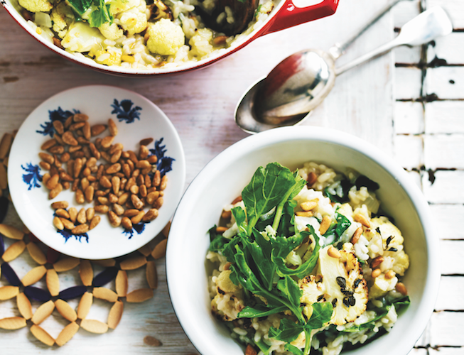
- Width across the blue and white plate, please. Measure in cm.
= 14
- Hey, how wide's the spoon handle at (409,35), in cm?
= 2
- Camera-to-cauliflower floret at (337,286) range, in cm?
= 35
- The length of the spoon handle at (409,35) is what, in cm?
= 10
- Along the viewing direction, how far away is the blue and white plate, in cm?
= 44
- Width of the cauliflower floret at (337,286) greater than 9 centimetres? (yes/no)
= no
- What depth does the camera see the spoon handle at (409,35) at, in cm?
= 44
